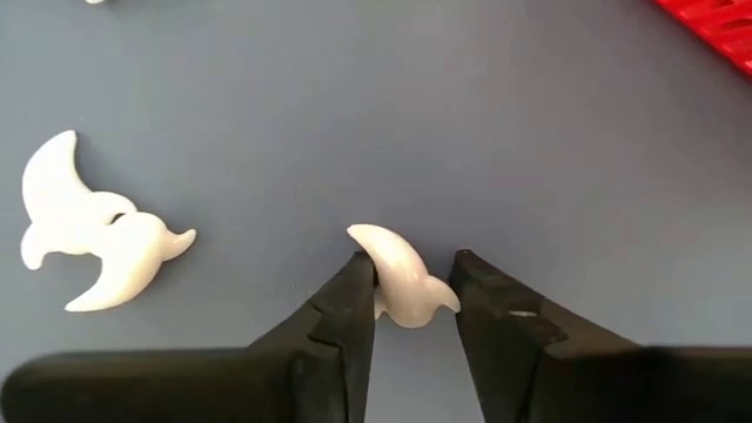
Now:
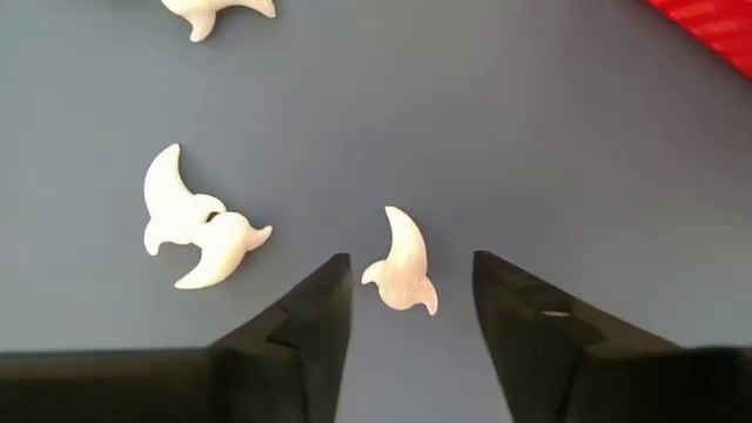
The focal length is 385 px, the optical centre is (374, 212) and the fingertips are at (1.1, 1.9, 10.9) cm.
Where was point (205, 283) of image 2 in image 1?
[107, 303]
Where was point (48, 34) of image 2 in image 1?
out of view
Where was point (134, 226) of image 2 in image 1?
[9, 233]
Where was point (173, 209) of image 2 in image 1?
[64, 211]
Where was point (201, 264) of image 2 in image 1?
[102, 280]
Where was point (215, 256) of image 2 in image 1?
[121, 269]
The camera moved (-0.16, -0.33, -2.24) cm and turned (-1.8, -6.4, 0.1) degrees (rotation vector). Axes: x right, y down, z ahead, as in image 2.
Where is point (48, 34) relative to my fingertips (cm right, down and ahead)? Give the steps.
Match in image 1: out of view, so can't triangulate
Estimated depth: about 12.3 cm
Right of the camera = (x - centre x) * depth / focal length = (48 - 374) * 12.3 / 385 = -10.4 cm
Down from the camera = (y - centre y) * depth / focal length = (34 - 212) * 12.3 / 385 = -5.7 cm
From the fingertips = (right, down, depth) - fingertips = (-10.4, -5.7, 12.3) - (1.1, 1.9, 10.9) = (-11.5, -7.6, 1.4) cm
Would closing now pinch that exact spot? no
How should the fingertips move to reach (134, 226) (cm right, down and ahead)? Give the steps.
Match in image 1: (9, 233)
Lens distortion: small
Without the rotation = (9, 233) rotated by (1.8, 6.4, -0.1) degrees = (83, 220)
Disparity in x = 83 - 134 = -51 px
Pixels from centre = 83 - 374 = -291 px
Depth = (focal length * move right - pixels from centre * move ahead) / disparity = (385 * (-0.16) - (-291) * (-2.24)) / (-51) = (-61.6 - 651.84) / (-51) = -713.44 / (-51) = 14.0 cm
Right of the camera = (x - centre x) * depth / focal length = (134 - 374) * 14.0 / 385 = -8.7 cm
Down from the camera = (y - centre y) * depth / focal length = (226 - 212) * 14.0 / 385 = 0.5 cm
From the fingertips = (right, down, depth) - fingertips = (-8.7, 0.5, 14.0) - (1.1, 1.9, 10.9) = (-9.8, -1.4, 3.1) cm
Would closing now pinch that exact spot? no
